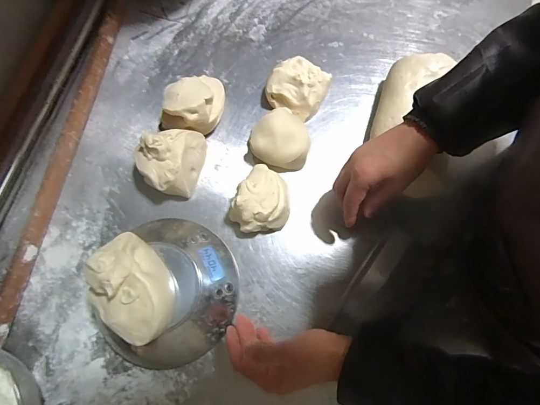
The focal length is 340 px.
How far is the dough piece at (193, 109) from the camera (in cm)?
51.2
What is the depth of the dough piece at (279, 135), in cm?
51.3
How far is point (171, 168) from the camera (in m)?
0.45
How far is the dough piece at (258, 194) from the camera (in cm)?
47.2
